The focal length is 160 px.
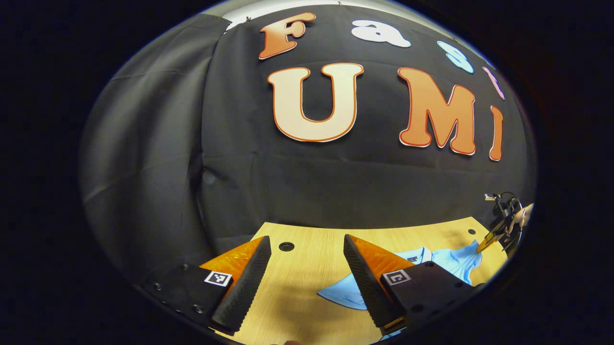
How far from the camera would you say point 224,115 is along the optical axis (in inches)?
18.93

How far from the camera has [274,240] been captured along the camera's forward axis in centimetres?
51.8

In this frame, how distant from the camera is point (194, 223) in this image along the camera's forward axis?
0.42 m

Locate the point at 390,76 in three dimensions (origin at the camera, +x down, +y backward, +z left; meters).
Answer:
(-0.366, -0.337, -0.266)

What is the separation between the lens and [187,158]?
0.40 meters

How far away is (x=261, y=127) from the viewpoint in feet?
1.75

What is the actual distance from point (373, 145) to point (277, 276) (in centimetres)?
52.8

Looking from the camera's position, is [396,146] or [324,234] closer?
[396,146]

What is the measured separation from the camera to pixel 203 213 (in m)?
0.50

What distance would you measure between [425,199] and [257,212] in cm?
68.5

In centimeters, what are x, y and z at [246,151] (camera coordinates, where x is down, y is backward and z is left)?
(-11.1, -56.0, 23.6)

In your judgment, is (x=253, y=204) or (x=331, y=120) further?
(x=253, y=204)

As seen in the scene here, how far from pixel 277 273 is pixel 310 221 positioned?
0.30 m

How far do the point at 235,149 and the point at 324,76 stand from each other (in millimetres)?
445

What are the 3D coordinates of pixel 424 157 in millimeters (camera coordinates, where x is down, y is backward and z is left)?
(-71, -392, -382)

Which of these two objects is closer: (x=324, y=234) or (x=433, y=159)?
(x=433, y=159)

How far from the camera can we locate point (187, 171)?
1.319ft

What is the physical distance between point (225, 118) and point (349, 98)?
45.1 cm

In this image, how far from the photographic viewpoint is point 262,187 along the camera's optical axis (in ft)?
2.02

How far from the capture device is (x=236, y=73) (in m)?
0.45

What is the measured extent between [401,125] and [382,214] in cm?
37.5
